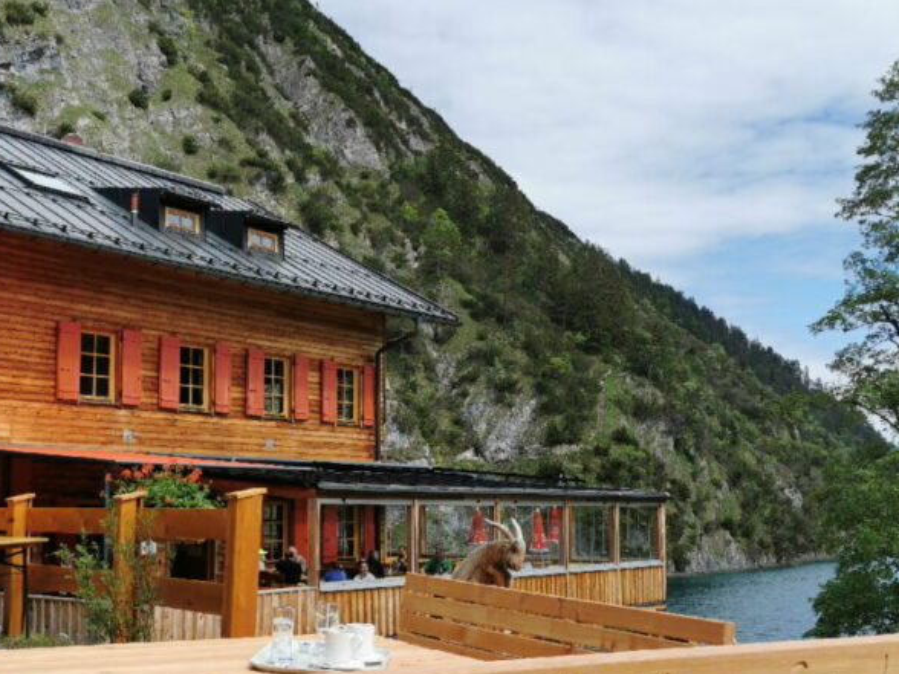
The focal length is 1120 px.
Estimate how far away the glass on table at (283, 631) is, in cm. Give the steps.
Opposite edges: (282, 606), (282, 663)
Actual span: about 18.4 cm
Apparent span = 663 - 606 = 57 px
Distance from the camera = focal length * actual span / apparent span = 1120 * 18.4 / 57 = 361.5 cm
